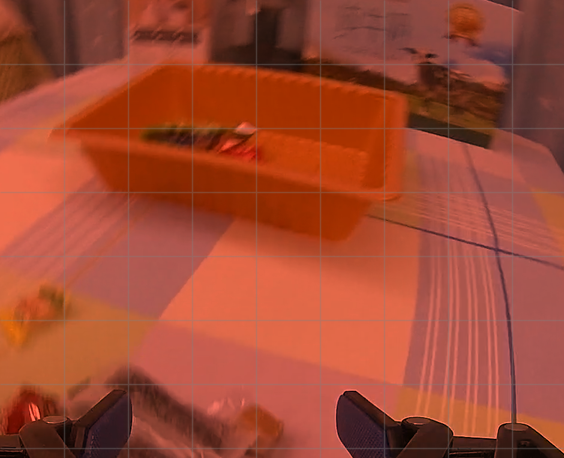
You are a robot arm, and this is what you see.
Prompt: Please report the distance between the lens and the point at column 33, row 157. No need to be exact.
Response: 425 mm.

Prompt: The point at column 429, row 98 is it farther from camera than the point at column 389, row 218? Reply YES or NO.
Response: YES.

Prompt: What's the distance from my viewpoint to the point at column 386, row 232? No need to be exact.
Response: 365 mm.

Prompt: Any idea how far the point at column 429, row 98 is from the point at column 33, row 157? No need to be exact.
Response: 492 mm.

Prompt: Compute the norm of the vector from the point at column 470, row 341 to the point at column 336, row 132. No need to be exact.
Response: 268 mm.

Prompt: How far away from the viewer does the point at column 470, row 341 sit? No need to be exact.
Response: 268 mm.

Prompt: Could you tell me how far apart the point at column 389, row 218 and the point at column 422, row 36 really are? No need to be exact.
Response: 301 mm.

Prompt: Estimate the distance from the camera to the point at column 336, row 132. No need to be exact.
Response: 465 mm.

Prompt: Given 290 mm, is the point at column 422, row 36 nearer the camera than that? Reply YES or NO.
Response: NO.

